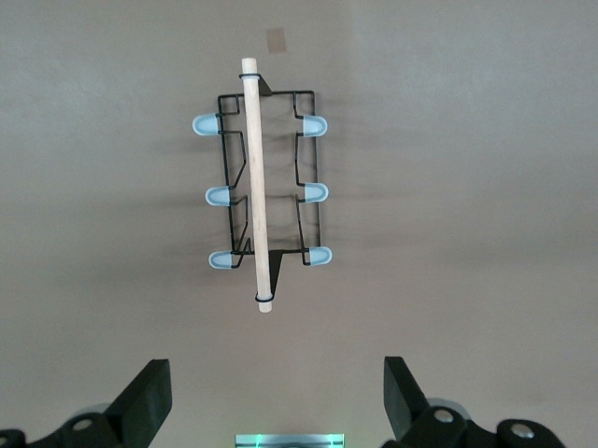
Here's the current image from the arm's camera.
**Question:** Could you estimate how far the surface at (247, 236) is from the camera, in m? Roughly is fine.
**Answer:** 0.54 m

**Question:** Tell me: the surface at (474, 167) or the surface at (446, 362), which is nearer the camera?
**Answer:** the surface at (474, 167)

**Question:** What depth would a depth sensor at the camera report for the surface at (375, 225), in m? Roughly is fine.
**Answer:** 0.54 m

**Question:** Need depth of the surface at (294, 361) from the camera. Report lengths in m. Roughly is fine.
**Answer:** 0.60 m

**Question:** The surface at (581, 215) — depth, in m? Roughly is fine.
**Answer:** 0.53 m

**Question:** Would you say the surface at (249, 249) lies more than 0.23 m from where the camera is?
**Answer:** yes

